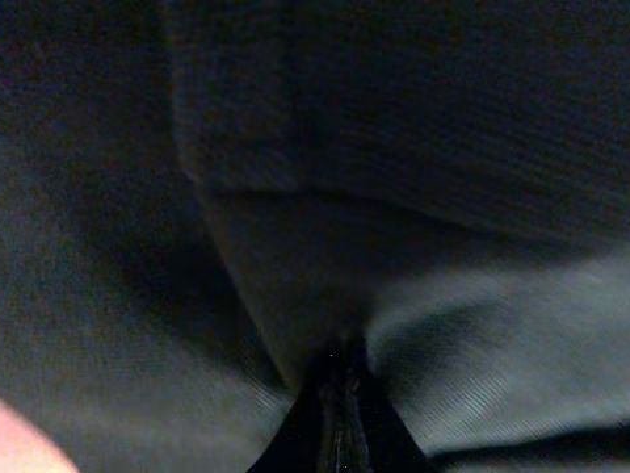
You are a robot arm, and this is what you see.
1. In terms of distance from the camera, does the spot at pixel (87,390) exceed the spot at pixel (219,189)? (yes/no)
Yes
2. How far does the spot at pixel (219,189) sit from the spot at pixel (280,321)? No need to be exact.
0.03 m
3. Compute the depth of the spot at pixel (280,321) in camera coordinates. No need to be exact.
0.09 m
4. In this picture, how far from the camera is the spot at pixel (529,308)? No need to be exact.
0.09 m
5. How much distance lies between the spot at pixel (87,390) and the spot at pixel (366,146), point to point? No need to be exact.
0.09 m
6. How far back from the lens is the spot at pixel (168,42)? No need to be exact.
0.07 m
